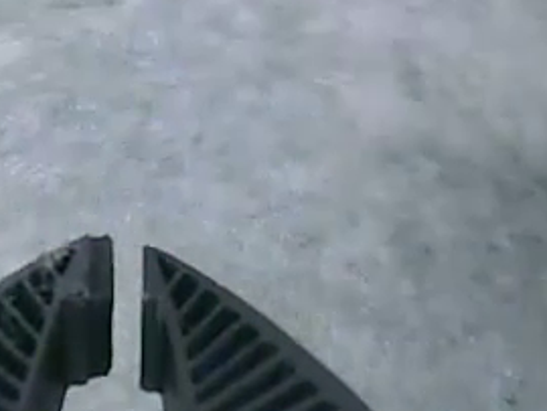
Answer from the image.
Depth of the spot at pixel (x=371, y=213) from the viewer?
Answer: It's 29.4 cm away.
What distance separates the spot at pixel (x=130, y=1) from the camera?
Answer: Roughly 30.3 cm.
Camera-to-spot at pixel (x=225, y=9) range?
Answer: 30.4 cm or so.
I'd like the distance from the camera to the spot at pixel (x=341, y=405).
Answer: About 10.1 cm.
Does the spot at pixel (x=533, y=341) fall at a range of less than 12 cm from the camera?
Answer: No
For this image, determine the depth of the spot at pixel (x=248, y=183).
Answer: 29.4 cm or so.
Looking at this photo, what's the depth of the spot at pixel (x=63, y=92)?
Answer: The camera is 29.6 cm from the spot at pixel (x=63, y=92).
